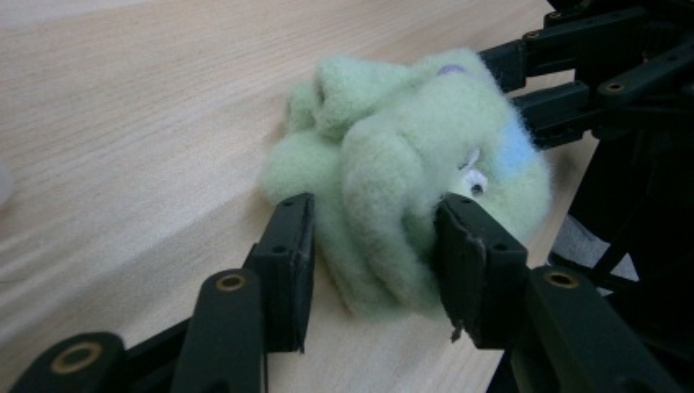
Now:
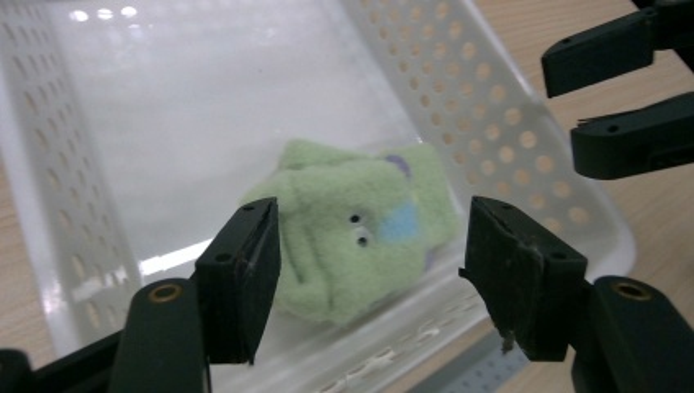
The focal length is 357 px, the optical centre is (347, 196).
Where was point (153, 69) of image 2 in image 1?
out of view
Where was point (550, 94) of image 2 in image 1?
moved
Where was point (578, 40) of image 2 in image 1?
moved
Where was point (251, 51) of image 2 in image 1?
out of view
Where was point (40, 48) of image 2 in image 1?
out of view
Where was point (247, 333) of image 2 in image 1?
on the gripper
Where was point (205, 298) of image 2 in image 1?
on the gripper
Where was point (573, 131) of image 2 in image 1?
moved
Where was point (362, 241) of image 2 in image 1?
moved
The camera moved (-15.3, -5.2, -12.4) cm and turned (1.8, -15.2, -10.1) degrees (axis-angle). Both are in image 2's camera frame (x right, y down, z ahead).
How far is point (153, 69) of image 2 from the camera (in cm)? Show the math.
Same point in image 1: out of view, so can't triangulate
Depth by eye ≈ 21.0 cm
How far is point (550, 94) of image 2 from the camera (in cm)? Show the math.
Same point in image 1: it moved, so can't triangulate
Depth by eye ≈ 16.2 cm
